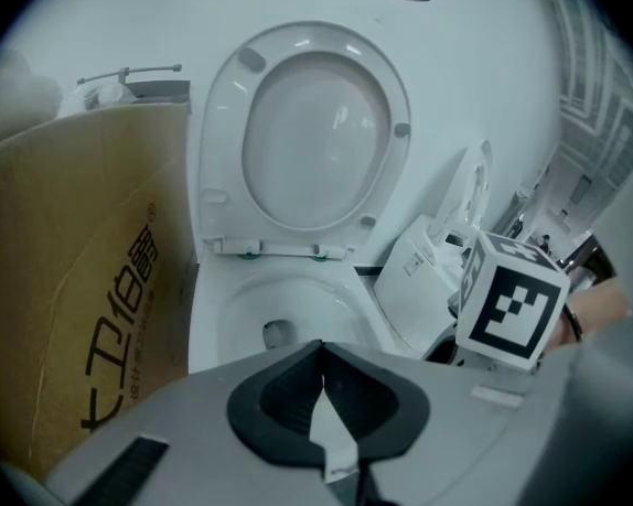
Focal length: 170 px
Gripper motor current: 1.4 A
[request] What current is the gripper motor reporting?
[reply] 1.4 A
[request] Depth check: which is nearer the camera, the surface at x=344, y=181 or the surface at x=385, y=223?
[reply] the surface at x=344, y=181
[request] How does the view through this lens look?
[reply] Wide-angle and distorted, with dark corners
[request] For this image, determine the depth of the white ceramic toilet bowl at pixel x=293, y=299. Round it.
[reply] 0.42 m
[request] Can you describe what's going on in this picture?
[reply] A gripper with dark jaws holds something thin and white in front of a white toilet whose seat is raised. A large brown cardboard box with dark Chinese lettering stands on the left, and another white toilet is off to the right. Near that one, a white cube with black-and-white square markers sits beside someone's arm.
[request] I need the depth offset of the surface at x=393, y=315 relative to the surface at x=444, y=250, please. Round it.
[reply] 0.15 m
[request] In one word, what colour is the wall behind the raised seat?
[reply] White
